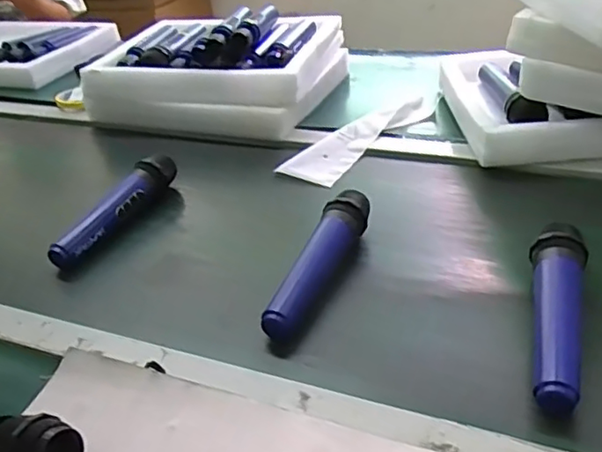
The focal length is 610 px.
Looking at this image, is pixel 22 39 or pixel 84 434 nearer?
pixel 84 434

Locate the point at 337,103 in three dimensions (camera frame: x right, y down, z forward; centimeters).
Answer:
(6.6, -22.0, 109.2)

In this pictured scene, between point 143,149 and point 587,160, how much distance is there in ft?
2.186

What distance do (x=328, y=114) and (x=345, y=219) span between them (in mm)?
501

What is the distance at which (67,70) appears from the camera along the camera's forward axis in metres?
1.200

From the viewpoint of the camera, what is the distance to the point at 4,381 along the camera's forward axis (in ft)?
1.738

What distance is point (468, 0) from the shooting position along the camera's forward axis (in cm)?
253.2

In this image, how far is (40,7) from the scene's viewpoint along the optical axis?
1630mm

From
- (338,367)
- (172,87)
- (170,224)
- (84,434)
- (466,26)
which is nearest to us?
(84,434)

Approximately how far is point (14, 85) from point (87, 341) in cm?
79.9

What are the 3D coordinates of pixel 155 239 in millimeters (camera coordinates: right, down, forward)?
(-176, 16, 733)

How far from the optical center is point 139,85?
93.1 cm

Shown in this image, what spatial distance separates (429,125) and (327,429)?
1.840 ft

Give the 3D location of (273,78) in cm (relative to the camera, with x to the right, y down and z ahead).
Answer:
(-3.8, -20.4, 84.1)

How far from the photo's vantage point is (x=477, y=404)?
561 mm

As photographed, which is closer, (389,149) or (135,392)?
(135,392)

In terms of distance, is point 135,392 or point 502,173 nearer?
point 135,392

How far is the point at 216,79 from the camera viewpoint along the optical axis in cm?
88.9

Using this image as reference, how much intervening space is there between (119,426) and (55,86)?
909 millimetres

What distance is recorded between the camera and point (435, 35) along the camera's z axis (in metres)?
2.615

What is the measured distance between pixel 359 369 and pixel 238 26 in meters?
0.603

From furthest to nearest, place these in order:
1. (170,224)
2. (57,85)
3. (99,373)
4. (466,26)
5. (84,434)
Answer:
(466,26) → (57,85) → (170,224) → (99,373) → (84,434)

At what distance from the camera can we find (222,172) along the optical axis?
0.824m
